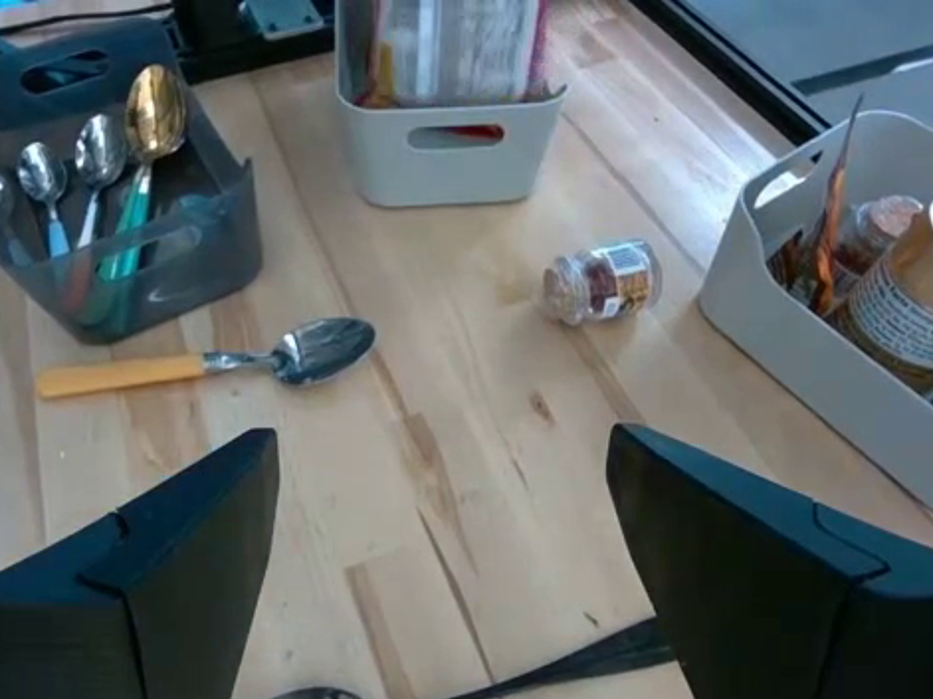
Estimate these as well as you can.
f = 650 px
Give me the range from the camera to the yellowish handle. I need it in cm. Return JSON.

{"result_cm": 35.7}

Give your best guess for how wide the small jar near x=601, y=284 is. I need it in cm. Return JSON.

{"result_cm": 3.9}

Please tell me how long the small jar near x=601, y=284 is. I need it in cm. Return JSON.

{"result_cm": 6.4}

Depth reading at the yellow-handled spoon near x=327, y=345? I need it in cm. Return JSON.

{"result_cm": 35.4}

